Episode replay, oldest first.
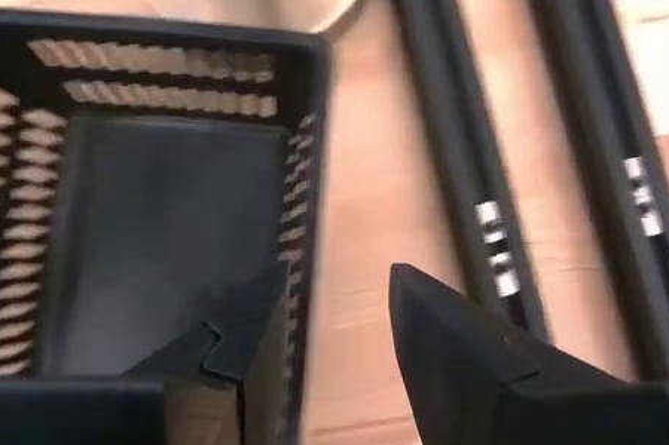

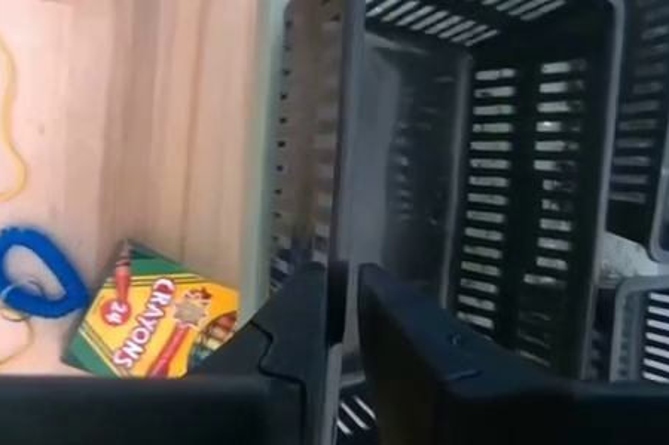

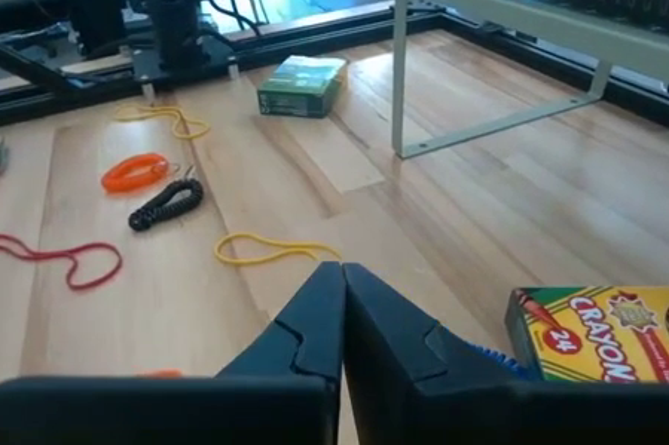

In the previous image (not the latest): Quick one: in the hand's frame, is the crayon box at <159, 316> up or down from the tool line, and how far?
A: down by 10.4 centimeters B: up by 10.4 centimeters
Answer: A
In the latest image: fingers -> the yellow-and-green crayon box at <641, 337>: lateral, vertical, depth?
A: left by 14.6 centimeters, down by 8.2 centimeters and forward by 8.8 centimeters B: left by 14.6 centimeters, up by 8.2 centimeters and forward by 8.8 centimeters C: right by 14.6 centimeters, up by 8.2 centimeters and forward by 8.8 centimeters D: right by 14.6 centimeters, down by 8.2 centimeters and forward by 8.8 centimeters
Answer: D
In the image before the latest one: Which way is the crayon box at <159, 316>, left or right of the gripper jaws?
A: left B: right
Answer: A
